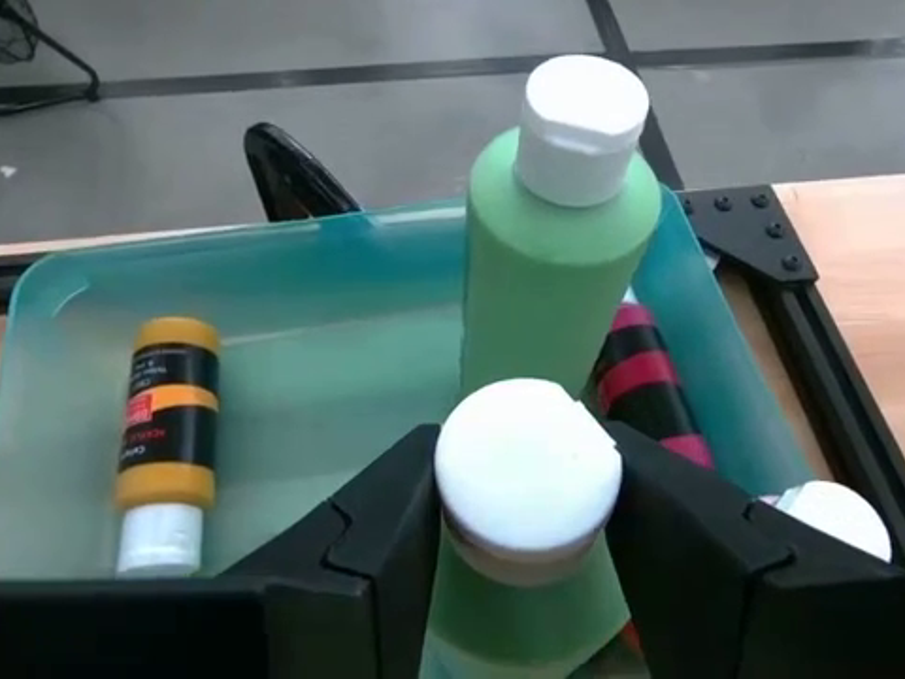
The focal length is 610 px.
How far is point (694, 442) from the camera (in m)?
0.232
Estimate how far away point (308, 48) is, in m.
1.752
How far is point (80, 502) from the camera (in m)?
0.247
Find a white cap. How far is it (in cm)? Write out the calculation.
Location: (585, 106)
Opposite edges: (552, 202), (601, 57)
Apparent size = √((601 − 552)² + (202 − 57)²) = 153 px
Actual size ≈ 3.5 cm
Distance = focal length × actual size ÷ apparent size = 610 × 3.5 ÷ 153 = 14.0 cm
